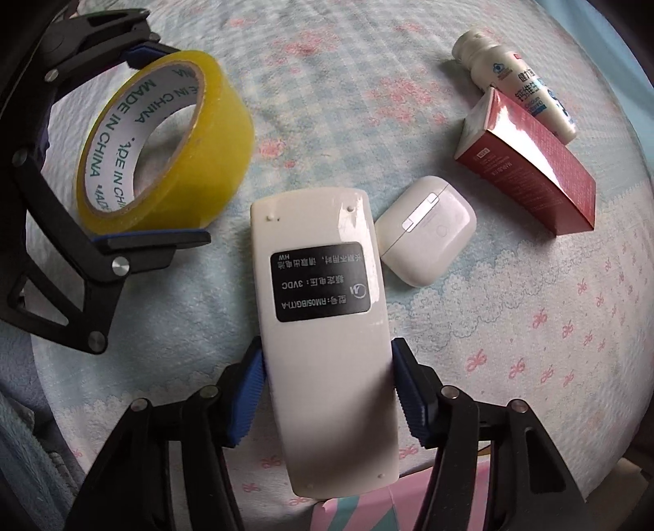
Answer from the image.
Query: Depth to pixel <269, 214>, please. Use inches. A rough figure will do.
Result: ~4 inches
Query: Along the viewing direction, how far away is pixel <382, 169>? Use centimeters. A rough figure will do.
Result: ~13 centimeters
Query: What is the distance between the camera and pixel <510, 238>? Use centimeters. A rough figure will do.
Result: ~13 centimeters
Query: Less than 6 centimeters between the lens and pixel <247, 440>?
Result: no
